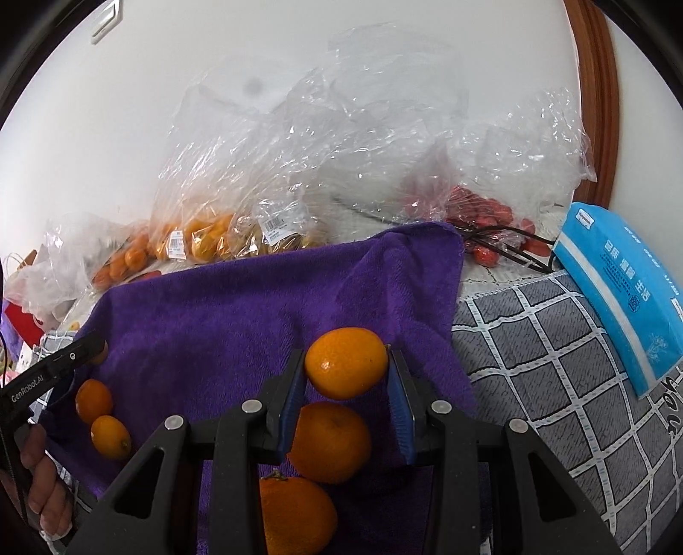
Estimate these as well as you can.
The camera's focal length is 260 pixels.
Query: Which is more close to camera, the purple towel @ 195,340 or the oval orange fruit @ 345,361?
Result: The oval orange fruit is closer to the camera.
Query: Could you tell me the width of the oval orange fruit @ 345,361?
Result: My estimate is 0.034 meters.
